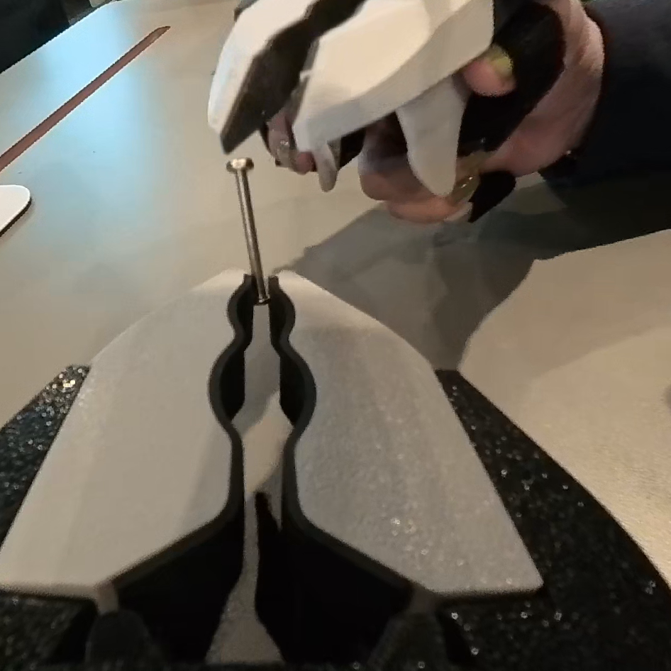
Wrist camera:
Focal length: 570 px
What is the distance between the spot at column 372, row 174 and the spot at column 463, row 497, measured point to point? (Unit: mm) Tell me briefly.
Just about 152mm.
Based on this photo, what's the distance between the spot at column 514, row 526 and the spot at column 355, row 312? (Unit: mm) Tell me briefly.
Around 50mm, point to point.
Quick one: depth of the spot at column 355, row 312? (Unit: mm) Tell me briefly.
The camera is 112mm from the spot at column 355, row 312.
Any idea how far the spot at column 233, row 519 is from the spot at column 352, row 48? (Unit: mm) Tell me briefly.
Somewhere around 97mm.
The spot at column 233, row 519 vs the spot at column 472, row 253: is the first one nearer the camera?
Yep.
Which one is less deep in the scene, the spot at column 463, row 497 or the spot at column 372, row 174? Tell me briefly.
Closer: the spot at column 463, row 497
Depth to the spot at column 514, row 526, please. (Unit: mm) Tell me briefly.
That's 75mm.
